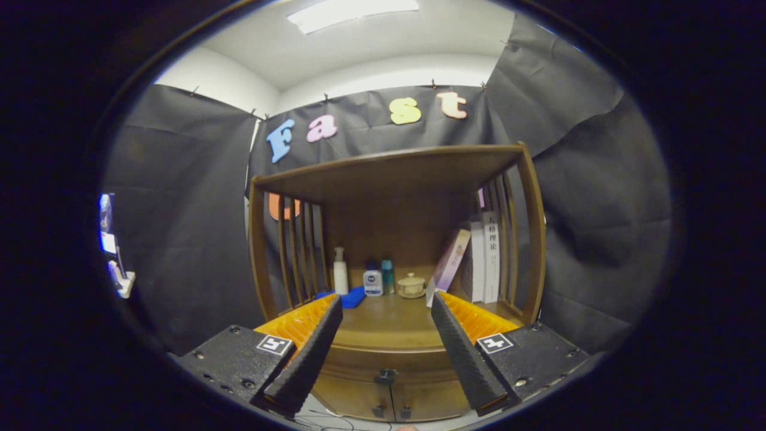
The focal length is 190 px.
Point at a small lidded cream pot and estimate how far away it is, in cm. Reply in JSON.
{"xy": [412, 285], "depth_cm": 51.4}
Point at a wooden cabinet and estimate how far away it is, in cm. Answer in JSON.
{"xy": [532, 239], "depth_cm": 26.8}
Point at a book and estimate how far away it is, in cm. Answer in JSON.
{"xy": [448, 263], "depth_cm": 43.5}
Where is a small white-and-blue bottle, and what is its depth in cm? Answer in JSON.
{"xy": [373, 281], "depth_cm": 57.2}
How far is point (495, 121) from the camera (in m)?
0.955
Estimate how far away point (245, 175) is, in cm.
102.9
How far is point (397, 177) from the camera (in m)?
0.420
